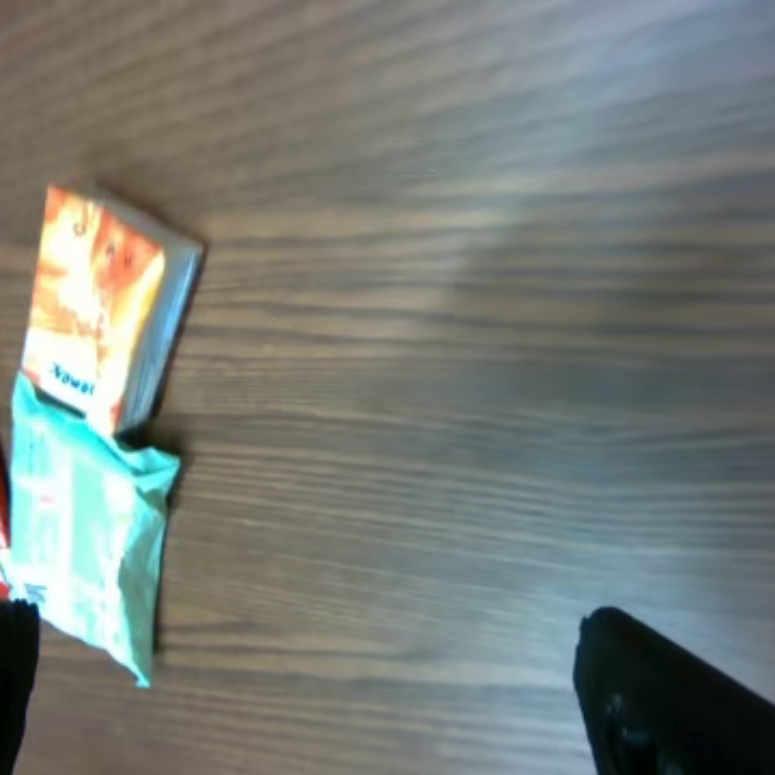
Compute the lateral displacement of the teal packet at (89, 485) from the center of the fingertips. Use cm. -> 8.5cm to the left
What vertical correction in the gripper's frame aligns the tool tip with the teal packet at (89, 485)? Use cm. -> 7.4cm down
